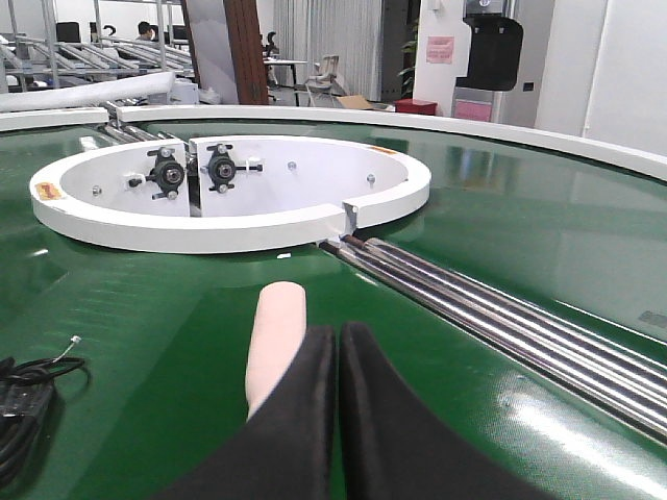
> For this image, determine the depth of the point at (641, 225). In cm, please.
Estimated at 78.3 cm.
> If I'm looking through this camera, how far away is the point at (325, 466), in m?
Around 0.071 m.
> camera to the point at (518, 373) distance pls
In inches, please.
The point at (518, 373) sits about 16.7 in away.
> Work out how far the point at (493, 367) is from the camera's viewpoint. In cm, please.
I'd estimate 43.1 cm.
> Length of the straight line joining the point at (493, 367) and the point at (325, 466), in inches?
Around 15.4 in, point to point.
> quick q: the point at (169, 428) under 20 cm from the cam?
No
